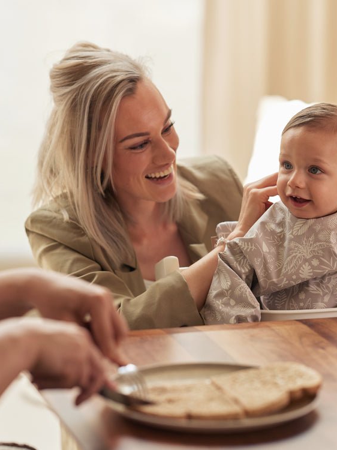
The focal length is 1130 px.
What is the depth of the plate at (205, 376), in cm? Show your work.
Edge pixels: (107, 401), (316, 401)
Real span ≈ 22.1 cm
Apparent span = 316 − 107 = 209 px
Distance from the camera = focal length × real span ÷ apparent span = 1130 × 22.1 ÷ 209 = 119.5 cm
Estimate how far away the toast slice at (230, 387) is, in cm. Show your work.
Edge pixels: (138, 409), (321, 379)
Real span ≈ 20.4 cm
Apparent span = √((321 − 138)² + (409 − 379)²) = 185 px
Distance from the camera = focal length × real span ÷ apparent span = 1130 × 20.4 ÷ 185 = 124.6 cm
